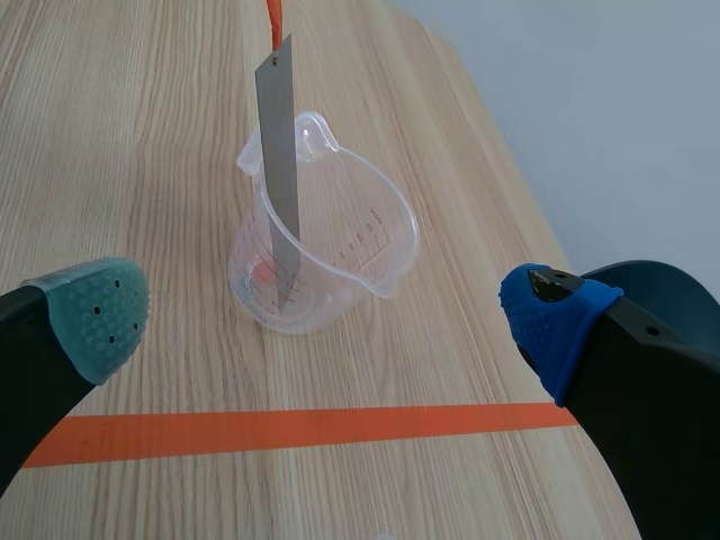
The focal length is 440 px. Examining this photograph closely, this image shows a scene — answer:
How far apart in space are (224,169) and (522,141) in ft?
2.706

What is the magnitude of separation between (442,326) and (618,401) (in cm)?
27.2

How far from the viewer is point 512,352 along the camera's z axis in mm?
378

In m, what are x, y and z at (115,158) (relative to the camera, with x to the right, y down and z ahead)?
(-0.158, -0.069, 0.274)

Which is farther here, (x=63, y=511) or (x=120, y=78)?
(x=120, y=78)

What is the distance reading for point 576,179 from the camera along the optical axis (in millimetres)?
961

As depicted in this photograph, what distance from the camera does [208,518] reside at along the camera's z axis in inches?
7.75

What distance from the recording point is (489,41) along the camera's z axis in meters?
0.917

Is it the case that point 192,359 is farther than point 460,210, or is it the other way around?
point 460,210

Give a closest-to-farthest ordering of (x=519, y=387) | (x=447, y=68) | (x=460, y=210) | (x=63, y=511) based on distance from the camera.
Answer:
(x=63, y=511) < (x=519, y=387) < (x=460, y=210) < (x=447, y=68)

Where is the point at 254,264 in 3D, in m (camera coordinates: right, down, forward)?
(-0.058, -0.001, 0.229)

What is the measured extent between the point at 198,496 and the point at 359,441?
0.093 meters

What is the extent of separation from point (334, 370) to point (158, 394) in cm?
10.2

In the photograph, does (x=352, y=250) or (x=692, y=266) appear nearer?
(x=352, y=250)

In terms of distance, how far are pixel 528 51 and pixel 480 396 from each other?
0.816m

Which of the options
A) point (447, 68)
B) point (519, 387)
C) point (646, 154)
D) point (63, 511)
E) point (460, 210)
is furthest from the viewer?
point (646, 154)

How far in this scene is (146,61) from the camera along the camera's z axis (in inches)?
13.25

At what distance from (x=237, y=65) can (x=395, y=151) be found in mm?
171

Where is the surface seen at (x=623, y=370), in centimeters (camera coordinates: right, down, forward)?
(4.5, 1.8, 7.6)

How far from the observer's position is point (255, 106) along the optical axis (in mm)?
378

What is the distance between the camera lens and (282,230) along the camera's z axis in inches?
7.71

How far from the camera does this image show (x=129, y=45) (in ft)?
1.102

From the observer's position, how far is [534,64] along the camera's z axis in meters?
0.896
